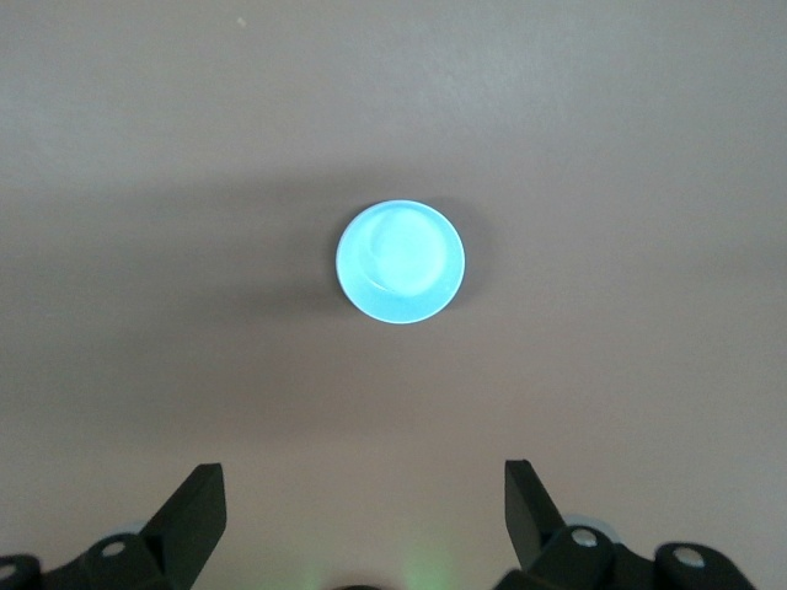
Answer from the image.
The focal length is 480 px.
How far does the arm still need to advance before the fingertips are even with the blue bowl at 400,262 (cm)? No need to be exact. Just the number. 34
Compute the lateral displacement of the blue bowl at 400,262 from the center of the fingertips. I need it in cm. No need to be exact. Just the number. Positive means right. 2
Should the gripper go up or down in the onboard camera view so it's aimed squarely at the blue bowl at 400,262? up
